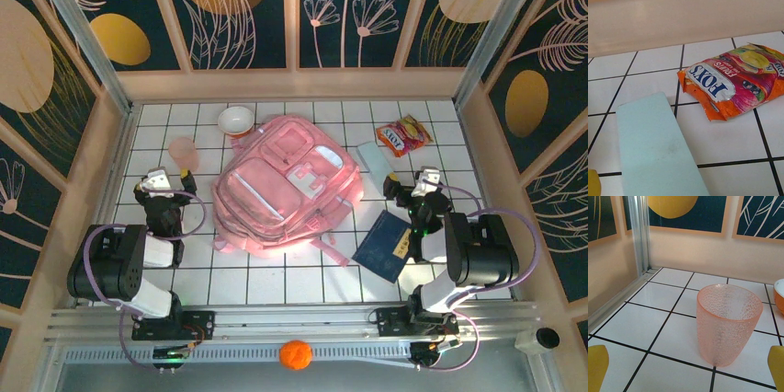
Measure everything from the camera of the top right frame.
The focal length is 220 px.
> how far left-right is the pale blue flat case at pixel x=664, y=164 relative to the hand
Left: 3.3 centimeters
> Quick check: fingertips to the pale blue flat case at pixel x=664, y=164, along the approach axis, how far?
7.8 centimeters
